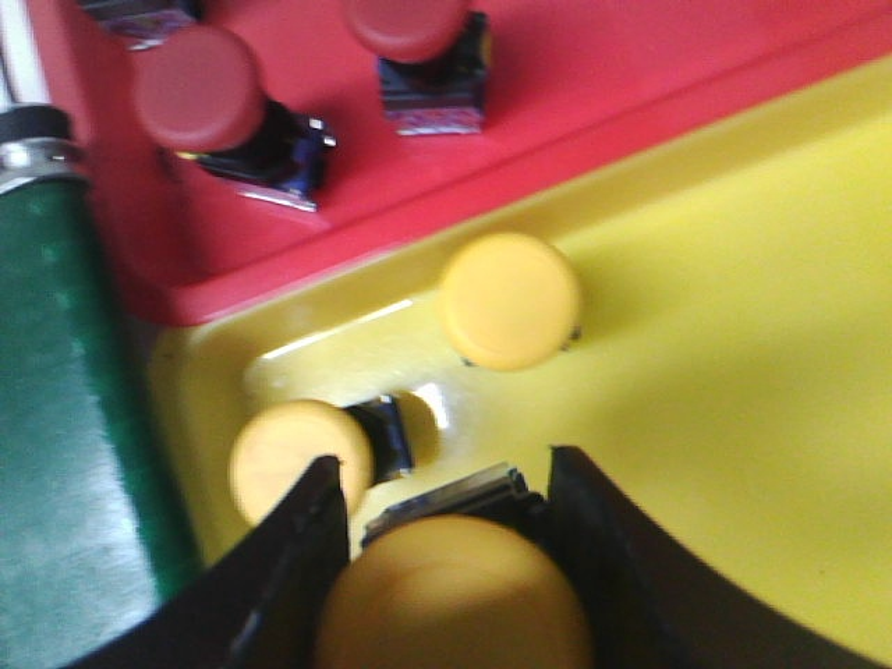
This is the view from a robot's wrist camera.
Of the round yellow mushroom-cap push button at (509, 289) and the glossy yellow plastic tray at (722, 383), the one sitting further away is the glossy yellow plastic tray.
To grasp the round yellow mushroom-cap push button at (509, 289), the gripper must open about 0.04m.
